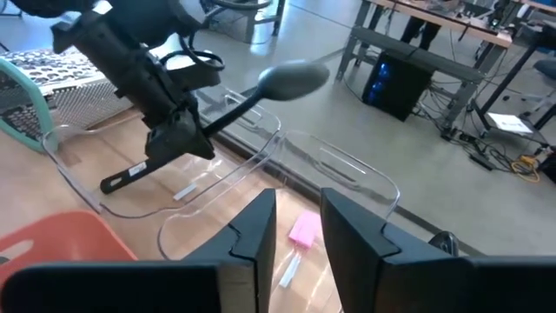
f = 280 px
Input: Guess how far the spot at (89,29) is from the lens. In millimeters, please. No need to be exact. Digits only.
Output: 267
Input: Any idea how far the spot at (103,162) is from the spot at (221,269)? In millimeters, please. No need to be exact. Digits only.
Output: 465
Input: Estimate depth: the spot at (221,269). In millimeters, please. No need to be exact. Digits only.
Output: 35
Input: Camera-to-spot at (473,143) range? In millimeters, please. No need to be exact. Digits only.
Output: 2569
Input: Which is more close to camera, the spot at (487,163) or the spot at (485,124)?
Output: spot at (487,163)
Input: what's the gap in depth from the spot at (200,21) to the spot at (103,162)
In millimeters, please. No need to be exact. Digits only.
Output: 136
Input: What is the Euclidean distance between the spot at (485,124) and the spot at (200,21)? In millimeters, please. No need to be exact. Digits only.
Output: 3213
